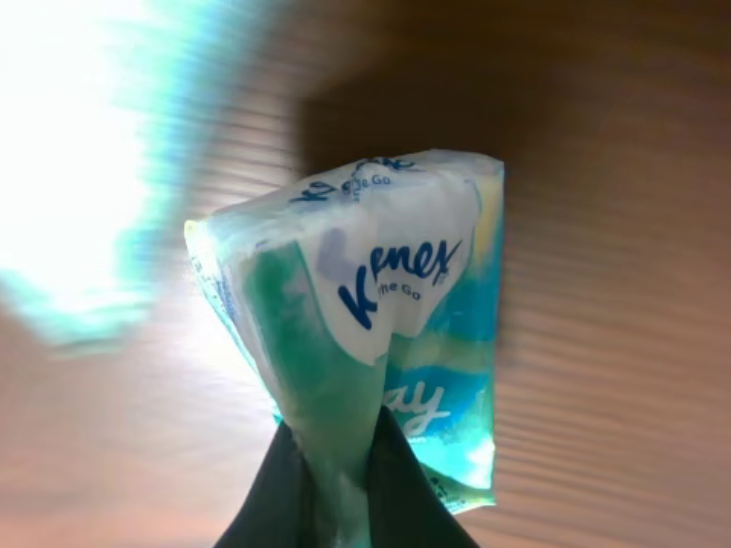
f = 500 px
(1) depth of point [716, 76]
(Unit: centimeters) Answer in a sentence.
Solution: The camera sees point [716, 76] at a depth of 10cm.
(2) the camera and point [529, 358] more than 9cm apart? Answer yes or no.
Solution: yes
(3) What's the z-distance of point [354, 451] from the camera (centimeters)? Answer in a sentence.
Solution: The distance from the camera to point [354, 451] is 7cm.
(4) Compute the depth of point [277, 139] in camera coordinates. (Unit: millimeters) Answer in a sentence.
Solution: Looking through the camera, point [277, 139] is about 106mm away.
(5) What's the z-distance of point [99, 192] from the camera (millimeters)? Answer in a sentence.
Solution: The camera is separated from point [99, 192] by 111mm.
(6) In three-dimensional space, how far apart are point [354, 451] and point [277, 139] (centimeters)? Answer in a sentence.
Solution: Going straight from point [354, 451] to point [277, 139] covers 7cm.
